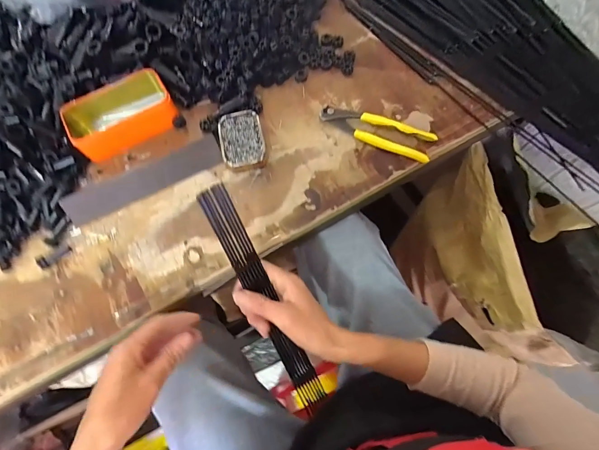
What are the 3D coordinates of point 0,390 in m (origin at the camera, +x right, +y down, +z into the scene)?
(-0.341, 0.188, 0.365)

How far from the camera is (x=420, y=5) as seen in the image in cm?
51.5

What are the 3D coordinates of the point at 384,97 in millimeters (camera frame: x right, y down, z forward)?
(131, -196, 489)

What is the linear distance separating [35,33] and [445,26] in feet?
2.044

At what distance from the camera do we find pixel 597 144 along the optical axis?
0.436 m

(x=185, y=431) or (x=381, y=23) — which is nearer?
(x=185, y=431)

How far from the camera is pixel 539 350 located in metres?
0.513

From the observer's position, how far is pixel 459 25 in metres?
0.483

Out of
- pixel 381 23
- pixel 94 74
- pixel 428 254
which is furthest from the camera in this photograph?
pixel 428 254

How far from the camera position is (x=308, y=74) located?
0.502 metres

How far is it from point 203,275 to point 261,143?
0.198 metres

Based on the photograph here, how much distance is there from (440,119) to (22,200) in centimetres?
58.5

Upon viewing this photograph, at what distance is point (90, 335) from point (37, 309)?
0.080m

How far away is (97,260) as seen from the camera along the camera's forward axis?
0.415 meters

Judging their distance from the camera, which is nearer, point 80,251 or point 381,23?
point 80,251

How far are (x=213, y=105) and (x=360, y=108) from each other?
228 mm

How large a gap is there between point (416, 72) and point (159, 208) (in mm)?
431

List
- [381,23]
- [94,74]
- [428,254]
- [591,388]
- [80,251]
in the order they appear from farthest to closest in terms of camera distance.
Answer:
[591,388] > [428,254] > [381,23] > [94,74] > [80,251]

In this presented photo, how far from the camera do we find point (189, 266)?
410mm

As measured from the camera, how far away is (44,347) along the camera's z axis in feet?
1.241

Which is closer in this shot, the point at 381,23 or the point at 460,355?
the point at 460,355

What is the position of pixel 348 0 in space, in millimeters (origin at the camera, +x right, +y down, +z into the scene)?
(84, -387, 550)

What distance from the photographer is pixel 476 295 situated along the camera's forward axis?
1.742 feet
